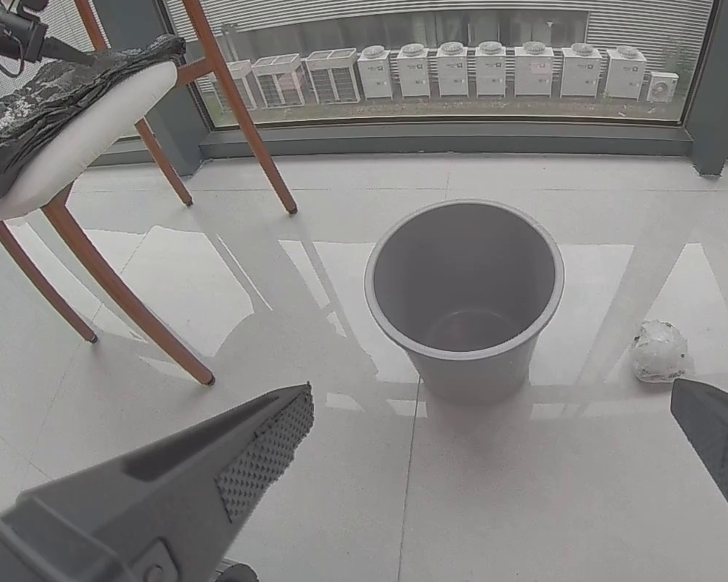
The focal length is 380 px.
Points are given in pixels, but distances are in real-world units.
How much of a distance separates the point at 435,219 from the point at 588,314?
31.0cm

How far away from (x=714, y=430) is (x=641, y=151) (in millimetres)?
915

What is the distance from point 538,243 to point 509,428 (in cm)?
26.9

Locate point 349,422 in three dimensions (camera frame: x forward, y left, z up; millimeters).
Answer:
(581, 27, -193)

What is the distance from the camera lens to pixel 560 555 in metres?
0.398

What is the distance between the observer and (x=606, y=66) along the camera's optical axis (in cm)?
63.1

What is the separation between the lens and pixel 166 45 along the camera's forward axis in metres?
0.510

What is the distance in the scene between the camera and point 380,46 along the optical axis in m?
0.768

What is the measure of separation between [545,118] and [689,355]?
0.631 m

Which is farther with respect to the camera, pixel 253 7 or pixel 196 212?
pixel 196 212

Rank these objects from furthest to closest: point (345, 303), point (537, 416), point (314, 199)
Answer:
point (314, 199)
point (345, 303)
point (537, 416)

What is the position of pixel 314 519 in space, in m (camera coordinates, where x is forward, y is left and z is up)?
(0.516, 0.081, -0.309)

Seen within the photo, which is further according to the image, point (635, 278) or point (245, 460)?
point (635, 278)

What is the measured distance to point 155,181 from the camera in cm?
111.5

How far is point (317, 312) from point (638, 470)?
1.839 feet

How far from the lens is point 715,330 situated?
1.495 feet

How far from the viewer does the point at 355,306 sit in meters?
0.694

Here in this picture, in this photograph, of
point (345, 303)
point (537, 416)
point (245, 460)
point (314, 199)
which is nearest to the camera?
point (245, 460)

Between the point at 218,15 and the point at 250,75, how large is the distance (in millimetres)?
176

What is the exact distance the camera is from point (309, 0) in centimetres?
72.3

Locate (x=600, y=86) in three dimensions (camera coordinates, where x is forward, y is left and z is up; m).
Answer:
(0.674, -0.524, 0.461)

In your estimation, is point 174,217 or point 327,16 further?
point 174,217

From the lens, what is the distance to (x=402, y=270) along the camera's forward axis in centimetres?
50.1
